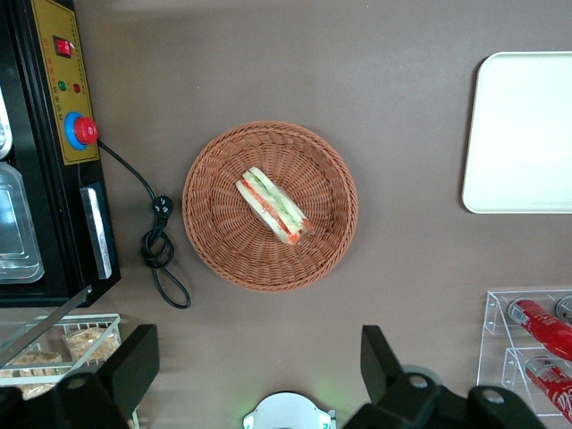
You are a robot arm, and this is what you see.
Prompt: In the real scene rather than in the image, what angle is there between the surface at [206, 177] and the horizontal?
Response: 58°.

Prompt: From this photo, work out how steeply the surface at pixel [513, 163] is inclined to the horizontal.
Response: 0°.

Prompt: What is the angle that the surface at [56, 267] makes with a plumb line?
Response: 83°.

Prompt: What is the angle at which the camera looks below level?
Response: 75°.

